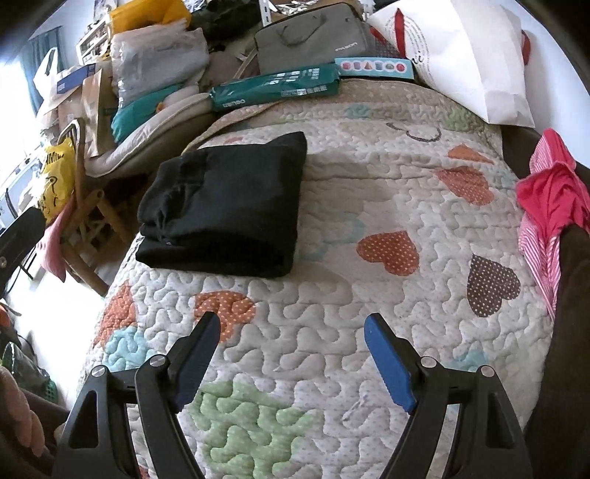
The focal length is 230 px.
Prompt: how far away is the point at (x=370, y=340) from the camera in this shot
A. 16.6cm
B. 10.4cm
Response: B

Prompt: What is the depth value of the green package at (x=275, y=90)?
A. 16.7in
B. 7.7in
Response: A

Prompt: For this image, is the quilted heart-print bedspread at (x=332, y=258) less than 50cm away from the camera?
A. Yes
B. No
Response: A

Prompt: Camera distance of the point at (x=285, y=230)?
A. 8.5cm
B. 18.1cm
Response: B

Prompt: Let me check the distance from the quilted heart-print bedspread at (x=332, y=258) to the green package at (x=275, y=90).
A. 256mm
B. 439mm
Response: B

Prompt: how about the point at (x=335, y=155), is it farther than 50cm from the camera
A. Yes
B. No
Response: B

